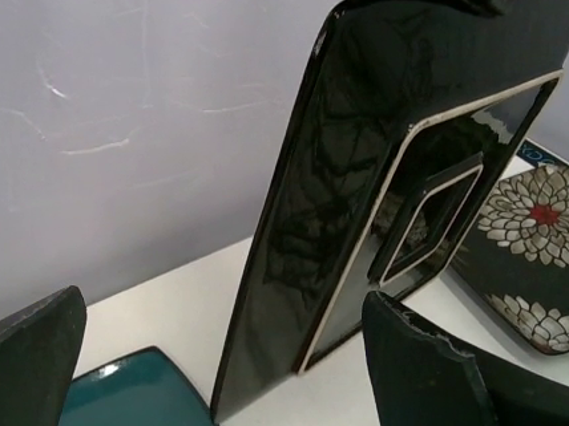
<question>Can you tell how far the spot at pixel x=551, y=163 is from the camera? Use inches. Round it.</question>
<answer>I'd estimate 25 inches.</answer>
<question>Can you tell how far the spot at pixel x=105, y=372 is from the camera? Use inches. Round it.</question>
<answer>I'd estimate 16 inches.</answer>
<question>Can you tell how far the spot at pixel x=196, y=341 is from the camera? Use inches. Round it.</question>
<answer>I'd estimate 18 inches.</answer>
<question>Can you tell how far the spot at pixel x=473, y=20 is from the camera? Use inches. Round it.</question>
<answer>I'd estimate 7 inches.</answer>
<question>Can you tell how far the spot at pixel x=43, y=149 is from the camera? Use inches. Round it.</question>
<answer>I'd estimate 16 inches.</answer>
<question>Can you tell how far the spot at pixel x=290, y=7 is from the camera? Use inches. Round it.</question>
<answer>I'd estimate 19 inches.</answer>
